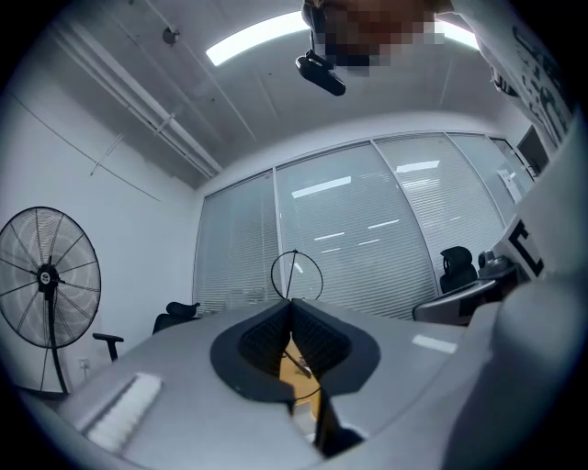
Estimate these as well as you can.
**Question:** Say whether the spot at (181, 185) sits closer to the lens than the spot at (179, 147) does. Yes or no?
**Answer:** no

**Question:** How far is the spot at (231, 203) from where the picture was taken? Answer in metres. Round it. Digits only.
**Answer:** 1.5

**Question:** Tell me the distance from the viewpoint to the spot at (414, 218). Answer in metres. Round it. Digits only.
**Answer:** 0.9

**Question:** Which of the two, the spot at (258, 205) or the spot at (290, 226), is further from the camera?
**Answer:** spot at (258, 205)

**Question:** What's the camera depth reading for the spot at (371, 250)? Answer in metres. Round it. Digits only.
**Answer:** 0.9

